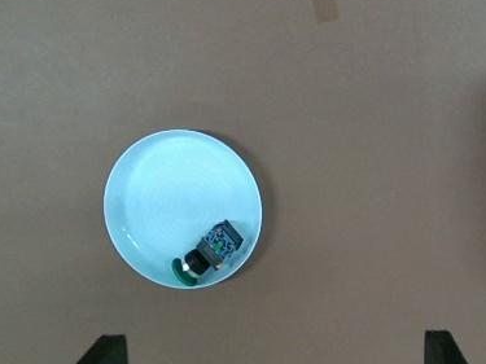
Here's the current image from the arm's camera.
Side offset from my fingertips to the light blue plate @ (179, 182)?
Laterally, the light blue plate lies away from the gripper tips by 14.4 centimeters left.
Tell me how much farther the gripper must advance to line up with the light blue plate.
Only counting the approach direction, the light blue plate is forward of the fingertip plane by 42.0 centimeters.
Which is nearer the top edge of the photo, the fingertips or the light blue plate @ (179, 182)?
The light blue plate @ (179, 182) is nearer the top of the photo than the fingertips.
